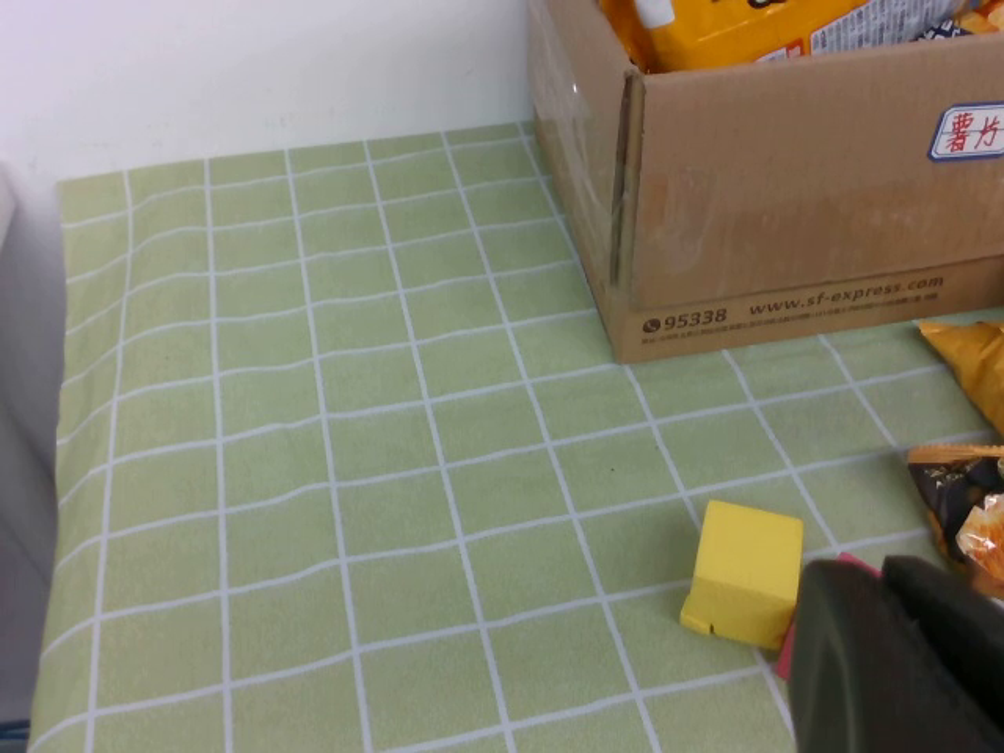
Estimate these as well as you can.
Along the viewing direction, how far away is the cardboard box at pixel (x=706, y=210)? I'd say 404 millimeters.
